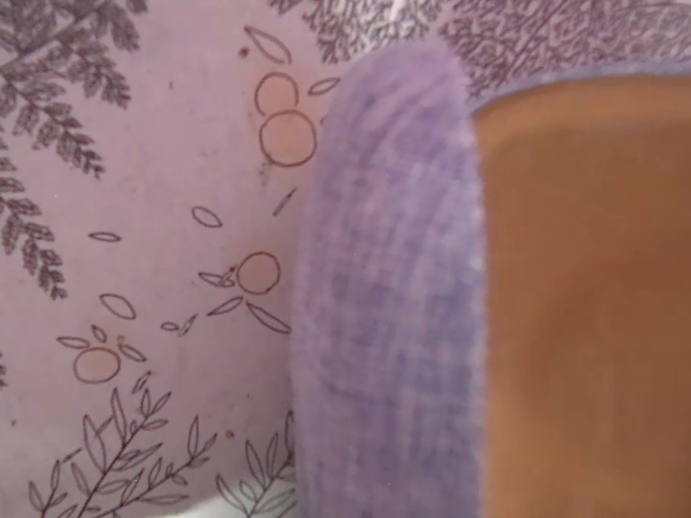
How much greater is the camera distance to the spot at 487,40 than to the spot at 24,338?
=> 30 millimeters
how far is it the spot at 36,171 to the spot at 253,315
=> 46 millimeters
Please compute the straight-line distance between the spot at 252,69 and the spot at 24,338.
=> 60 millimeters
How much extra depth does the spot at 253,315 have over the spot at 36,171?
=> 23 millimeters
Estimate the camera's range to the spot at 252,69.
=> 92 millimeters
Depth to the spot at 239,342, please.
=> 101 millimeters
